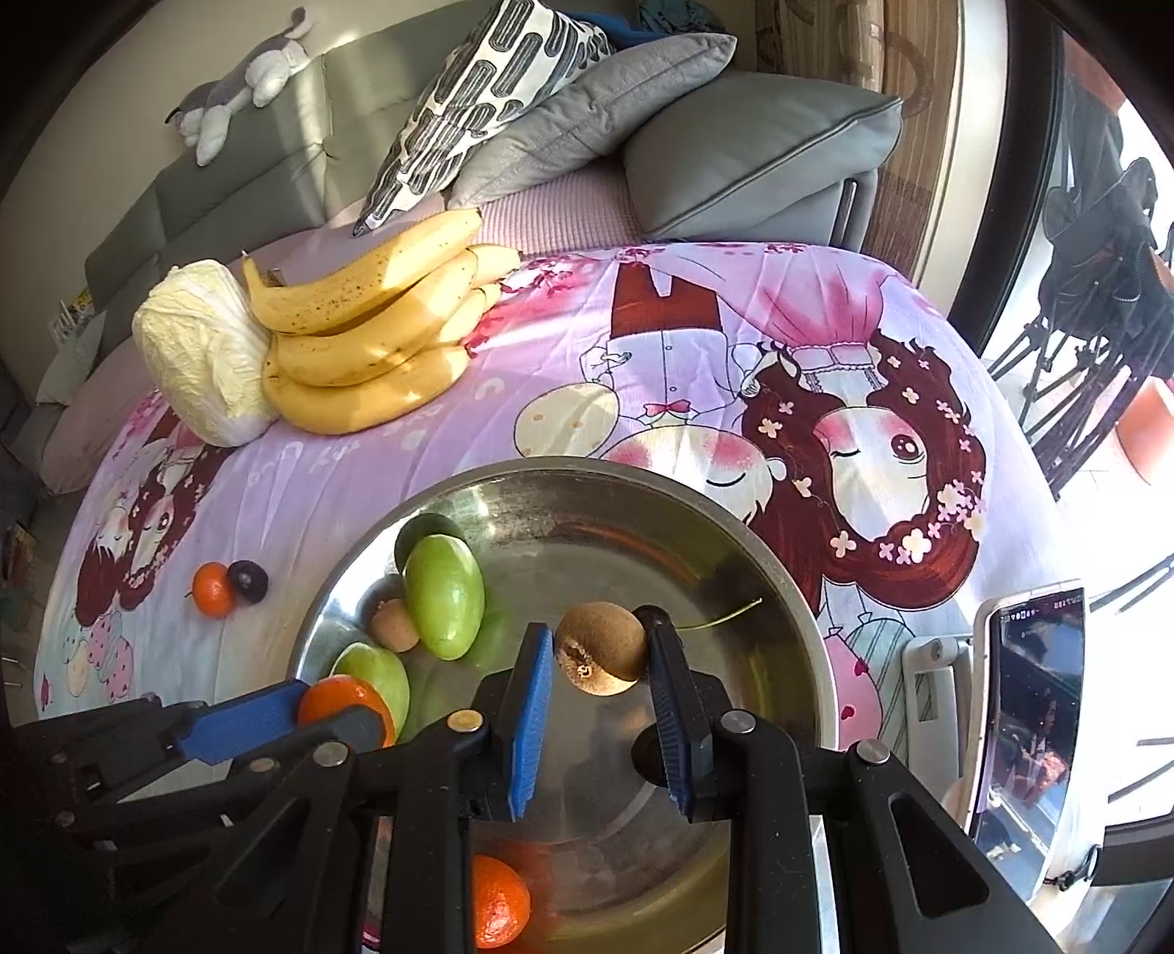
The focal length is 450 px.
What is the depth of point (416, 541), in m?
0.21
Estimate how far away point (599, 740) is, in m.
0.17
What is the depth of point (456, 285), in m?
0.27
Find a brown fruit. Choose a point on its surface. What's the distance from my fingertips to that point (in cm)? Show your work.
Where the fingertips would meet: at (599, 642), depth ≈ 12.9 cm
Brown fruit: at (601, 647), depth ≈ 11.4 cm
Ahead = object depth − fingertip depth = 11.4 − 12.9 = -1.5 cm
Right of the fingertips ≈ 0.0 cm
Down from the fingertips ≈ -0.3 cm
Straight-line distance = √(ahead² + right² + down²) = √((-1.5)² + 0.0² + (-0.3)²) = 1.5 cm
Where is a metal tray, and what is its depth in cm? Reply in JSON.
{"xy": [617, 872], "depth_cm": 14.1}
